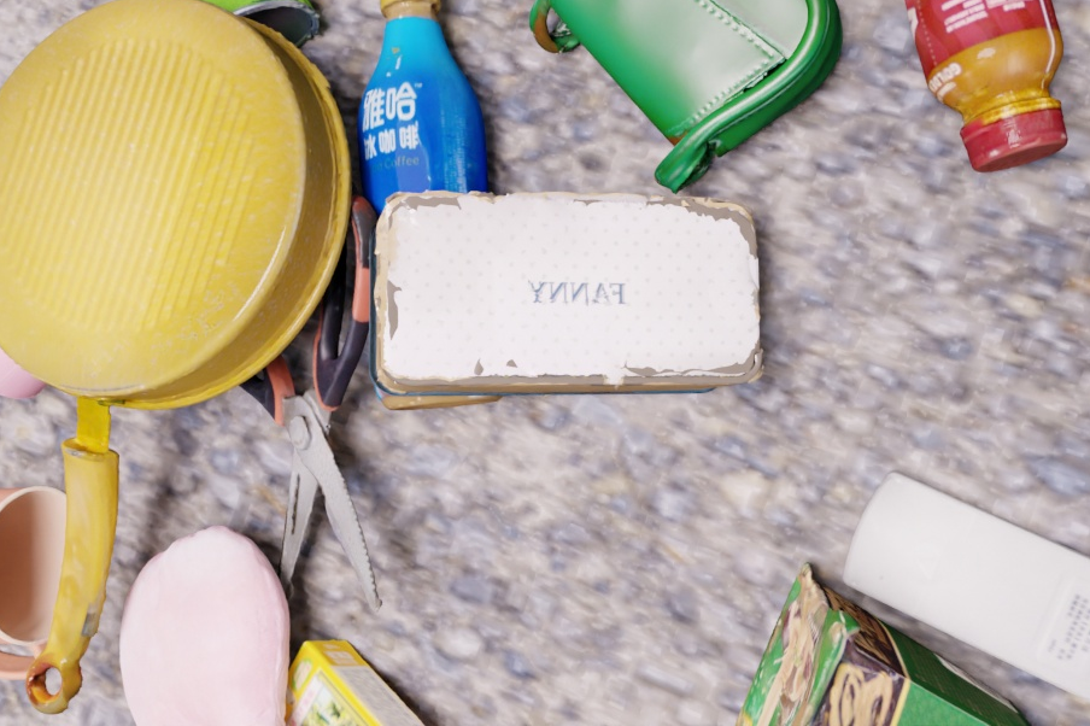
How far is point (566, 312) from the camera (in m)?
0.46
